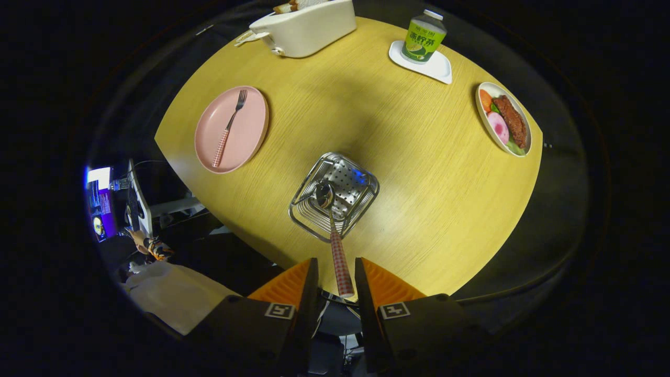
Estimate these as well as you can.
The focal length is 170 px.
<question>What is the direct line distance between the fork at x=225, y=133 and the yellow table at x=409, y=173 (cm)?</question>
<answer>36.6 cm</answer>
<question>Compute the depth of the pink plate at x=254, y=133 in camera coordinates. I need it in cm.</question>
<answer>27.4 cm</answer>
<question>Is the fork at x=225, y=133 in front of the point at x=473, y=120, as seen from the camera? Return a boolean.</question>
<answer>False</answer>
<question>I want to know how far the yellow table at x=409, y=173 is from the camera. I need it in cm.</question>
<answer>26.5 cm</answer>
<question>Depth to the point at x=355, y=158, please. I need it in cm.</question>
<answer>27.1 cm</answer>
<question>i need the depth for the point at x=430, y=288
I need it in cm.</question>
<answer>29.4 cm</answer>
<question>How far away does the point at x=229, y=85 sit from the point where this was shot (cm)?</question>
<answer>26.3 cm</answer>
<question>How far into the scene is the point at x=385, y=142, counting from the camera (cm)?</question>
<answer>26.1 cm</answer>
